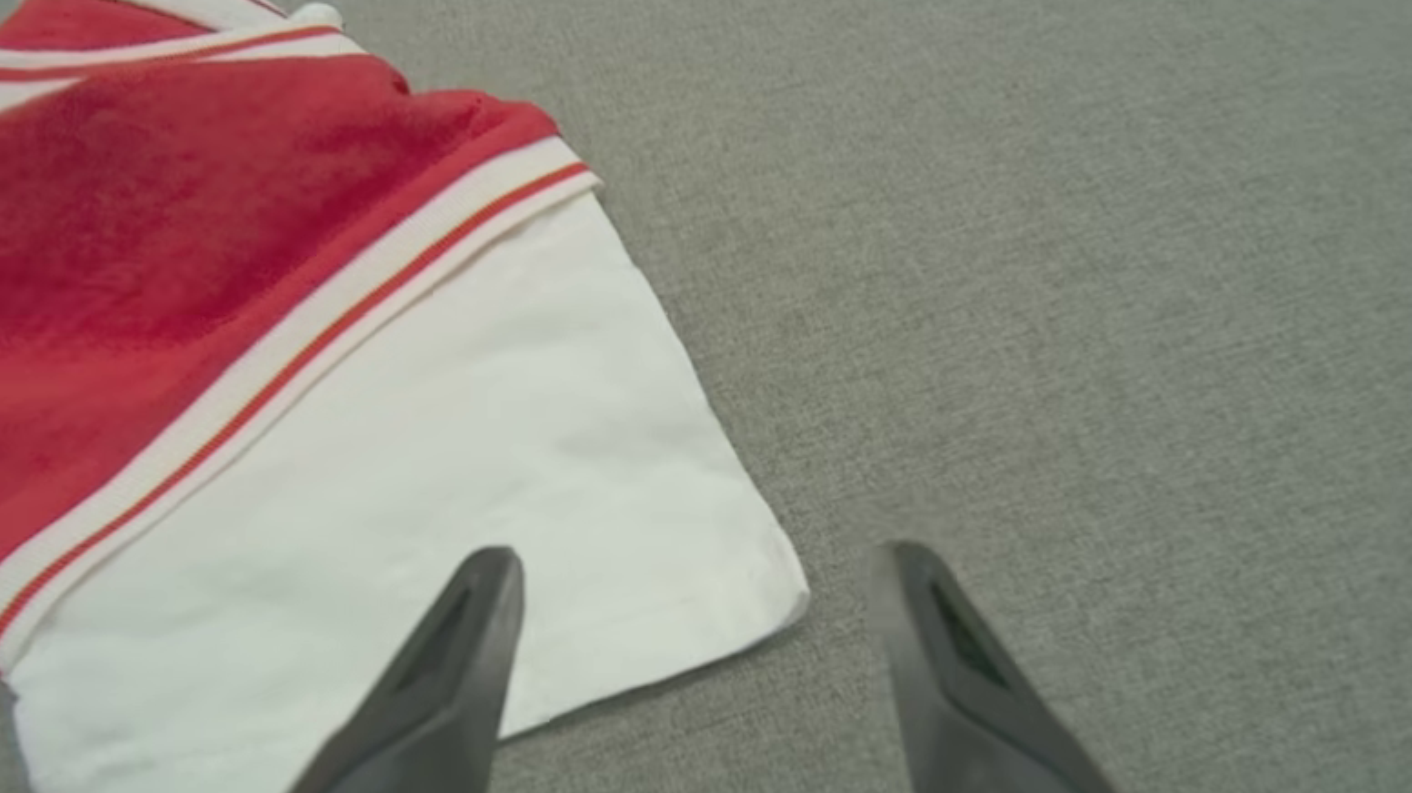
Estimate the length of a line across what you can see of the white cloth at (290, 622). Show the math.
Real size ≈ 13.5 cm
Edge pixels: (27, 766), (703, 398)
Size in pixels = √((703 − 27)² + (766 − 398)²) = 770 px
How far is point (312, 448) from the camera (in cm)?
18.3
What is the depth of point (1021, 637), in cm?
15.6
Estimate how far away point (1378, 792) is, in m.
0.14
